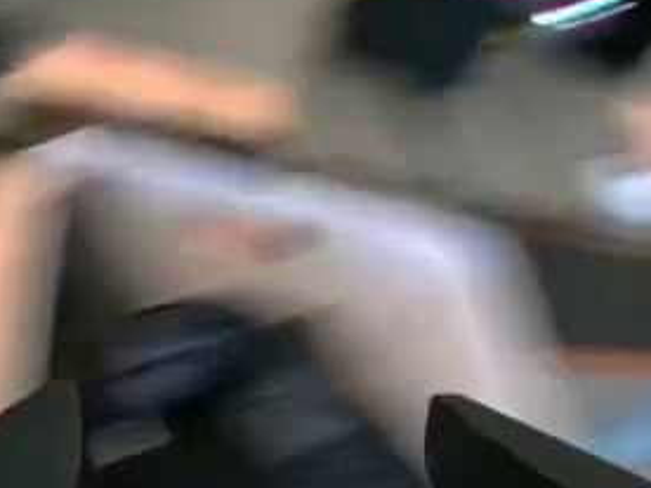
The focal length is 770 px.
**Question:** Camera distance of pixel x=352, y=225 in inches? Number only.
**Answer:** 19.7

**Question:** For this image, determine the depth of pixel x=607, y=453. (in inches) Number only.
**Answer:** 46.1

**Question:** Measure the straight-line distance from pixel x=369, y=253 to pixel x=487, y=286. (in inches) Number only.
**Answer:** 3.4

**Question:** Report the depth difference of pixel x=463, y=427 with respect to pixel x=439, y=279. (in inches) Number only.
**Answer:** -16.3

